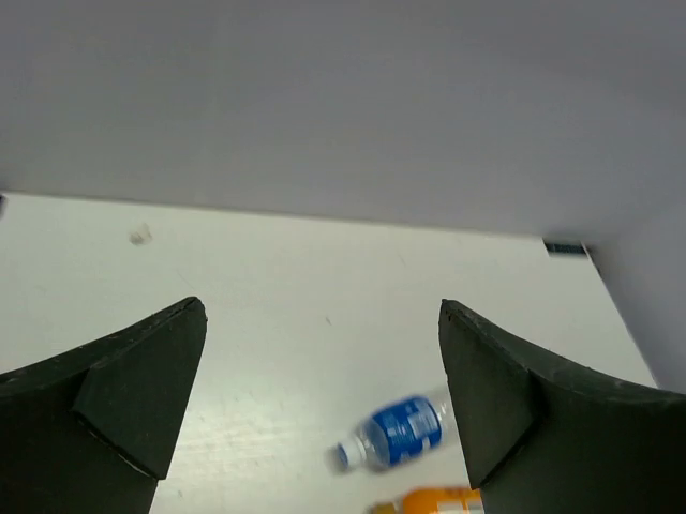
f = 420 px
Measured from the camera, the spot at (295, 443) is 470 millimeters away.
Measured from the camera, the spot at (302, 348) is 532 millimeters away.
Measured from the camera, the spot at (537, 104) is 513 millimeters away.
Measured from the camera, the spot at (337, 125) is 494 millimeters away.
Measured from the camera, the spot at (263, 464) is 448 millimeters away.
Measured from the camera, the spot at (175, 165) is 509 millimeters away.
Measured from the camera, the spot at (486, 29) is 415 millimeters away.
